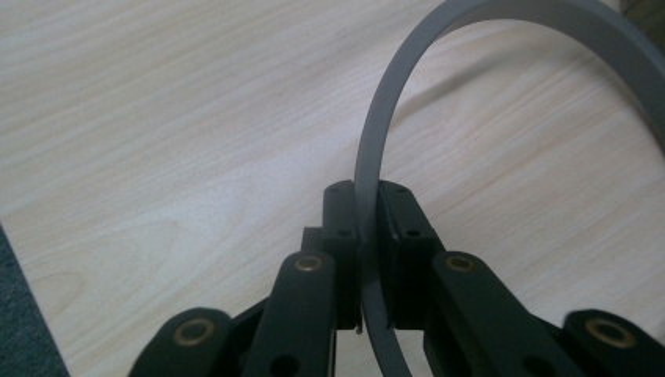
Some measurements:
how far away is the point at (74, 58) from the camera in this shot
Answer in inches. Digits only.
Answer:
7
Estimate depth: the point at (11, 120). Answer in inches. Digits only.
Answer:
7
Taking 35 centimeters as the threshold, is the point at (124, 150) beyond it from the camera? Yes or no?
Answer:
No
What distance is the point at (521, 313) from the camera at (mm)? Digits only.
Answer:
57
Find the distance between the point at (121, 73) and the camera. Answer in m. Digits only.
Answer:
0.17
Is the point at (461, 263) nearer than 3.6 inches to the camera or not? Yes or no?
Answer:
Yes
